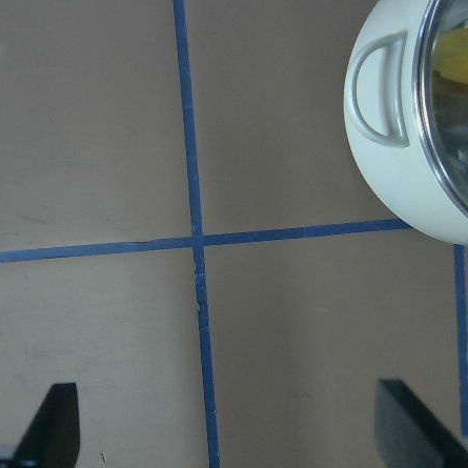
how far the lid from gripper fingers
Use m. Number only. 0.333
